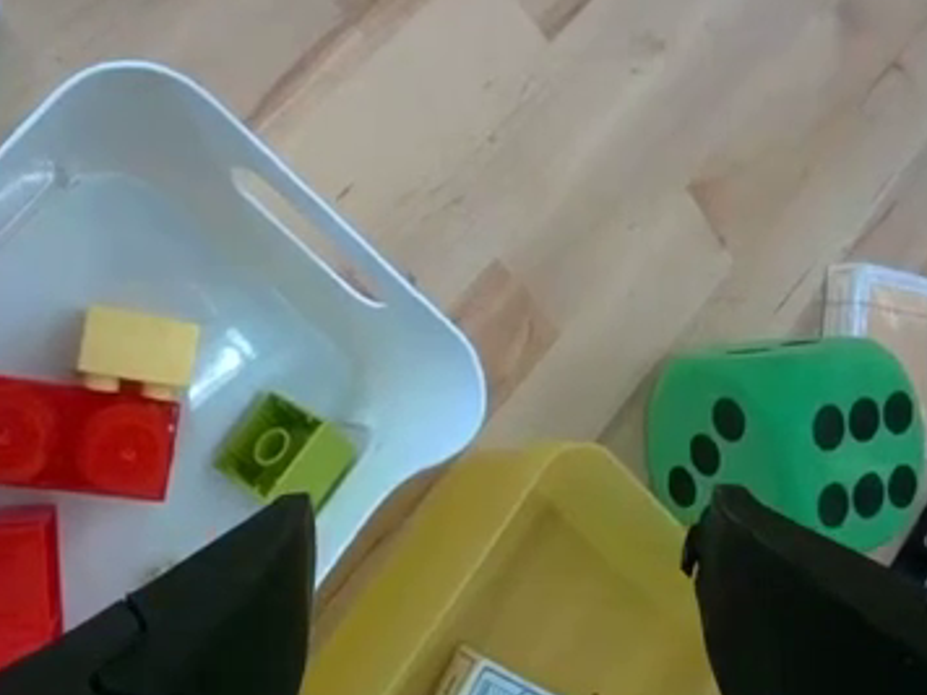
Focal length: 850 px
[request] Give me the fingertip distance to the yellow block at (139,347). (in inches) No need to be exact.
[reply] About 6 inches from the yellow block at (139,347).
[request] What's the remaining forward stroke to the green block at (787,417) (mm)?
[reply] 181 millimetres or so.
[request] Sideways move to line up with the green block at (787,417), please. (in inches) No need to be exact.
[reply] It comes to 5 inches right.
